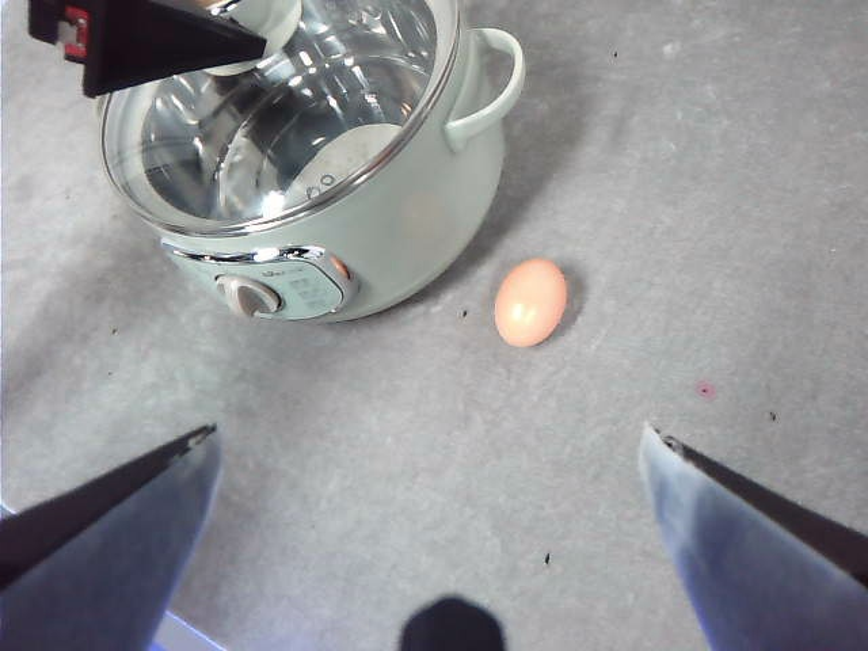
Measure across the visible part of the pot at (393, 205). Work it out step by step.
Actual span ≈ 25.1 cm
Edges: (103, 161), (502, 161)
Span in pixels = 502 − 103 = 399 px
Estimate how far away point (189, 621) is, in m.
0.390
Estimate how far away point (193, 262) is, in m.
0.362
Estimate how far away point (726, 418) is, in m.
0.345
